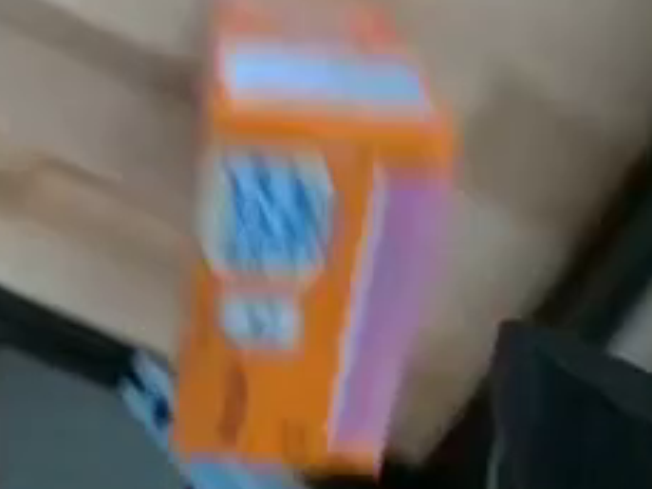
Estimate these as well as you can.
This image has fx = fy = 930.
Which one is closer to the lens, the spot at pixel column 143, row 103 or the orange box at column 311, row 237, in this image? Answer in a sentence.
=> It's the orange box at column 311, row 237.
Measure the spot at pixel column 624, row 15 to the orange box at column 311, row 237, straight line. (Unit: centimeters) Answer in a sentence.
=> It comes to 15.7 centimeters.
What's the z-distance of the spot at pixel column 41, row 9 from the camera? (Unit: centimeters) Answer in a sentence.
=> The spot at pixel column 41, row 9 sits about 26.9 centimeters away.
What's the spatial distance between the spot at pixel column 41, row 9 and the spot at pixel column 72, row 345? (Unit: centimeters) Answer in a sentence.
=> My estimate is 12.0 centimeters.
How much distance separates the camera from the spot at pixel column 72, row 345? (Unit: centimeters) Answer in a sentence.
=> The spot at pixel column 72, row 345 sits about 32.1 centimeters away.
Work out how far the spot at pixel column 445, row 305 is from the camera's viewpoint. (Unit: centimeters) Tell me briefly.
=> Around 32.0 centimeters.
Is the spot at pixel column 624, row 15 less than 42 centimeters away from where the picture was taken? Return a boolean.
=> True
